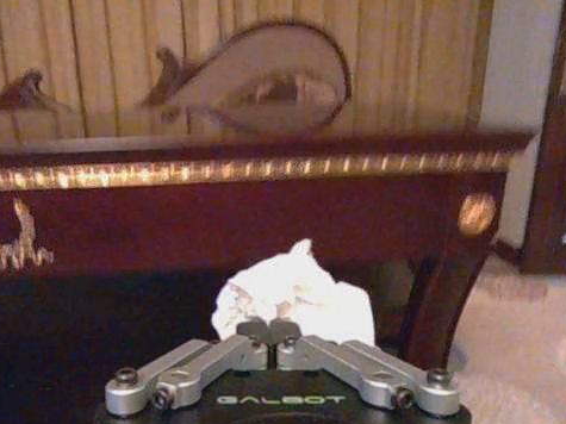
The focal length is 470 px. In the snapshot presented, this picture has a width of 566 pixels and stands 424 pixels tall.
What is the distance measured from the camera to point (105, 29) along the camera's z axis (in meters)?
2.35

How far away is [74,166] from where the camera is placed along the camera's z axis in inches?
18.73

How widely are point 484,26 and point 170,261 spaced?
2725 mm

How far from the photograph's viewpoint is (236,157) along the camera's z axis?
1.646 feet

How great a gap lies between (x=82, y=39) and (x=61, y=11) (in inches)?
6.49

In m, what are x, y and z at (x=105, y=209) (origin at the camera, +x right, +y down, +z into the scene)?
(-0.195, -0.003, 0.497)

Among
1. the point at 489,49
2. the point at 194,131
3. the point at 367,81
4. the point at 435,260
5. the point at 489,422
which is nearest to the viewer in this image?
the point at 194,131

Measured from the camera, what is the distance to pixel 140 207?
50.3 centimetres

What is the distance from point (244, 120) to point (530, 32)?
1.89 metres

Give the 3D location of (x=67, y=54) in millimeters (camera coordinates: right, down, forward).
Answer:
(-1123, -825, 2348)

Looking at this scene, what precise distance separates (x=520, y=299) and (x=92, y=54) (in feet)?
7.54

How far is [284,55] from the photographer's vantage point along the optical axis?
6.521ft

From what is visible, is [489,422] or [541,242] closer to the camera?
[489,422]

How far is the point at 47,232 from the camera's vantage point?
0.50 m

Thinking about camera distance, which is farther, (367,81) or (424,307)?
(367,81)

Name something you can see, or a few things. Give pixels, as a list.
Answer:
- crumpled white tissue [290,292]

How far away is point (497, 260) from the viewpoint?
2242mm

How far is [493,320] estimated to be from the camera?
1.72m
